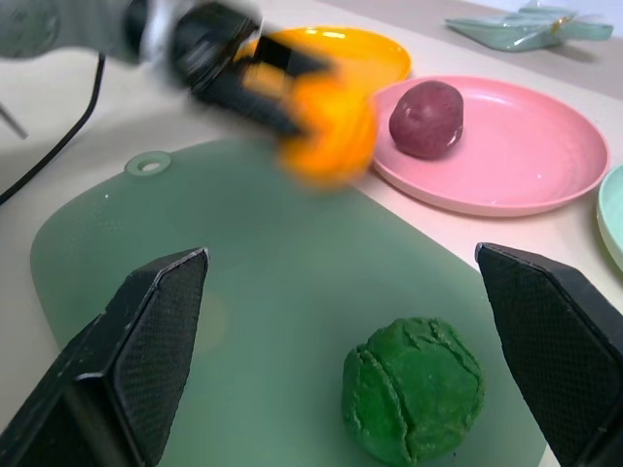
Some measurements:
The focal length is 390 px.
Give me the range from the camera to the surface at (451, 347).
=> 149 mm from the camera.
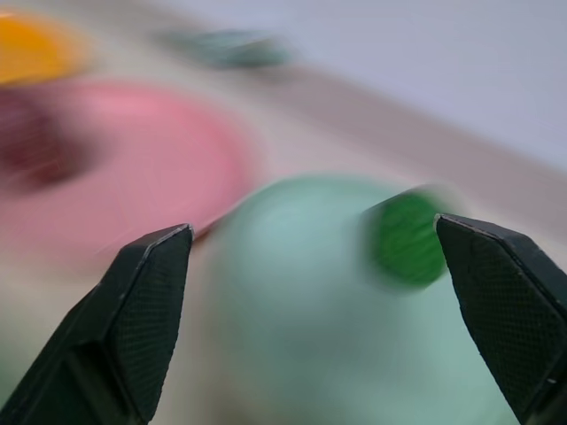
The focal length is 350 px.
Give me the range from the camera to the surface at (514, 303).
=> 68 mm from the camera.
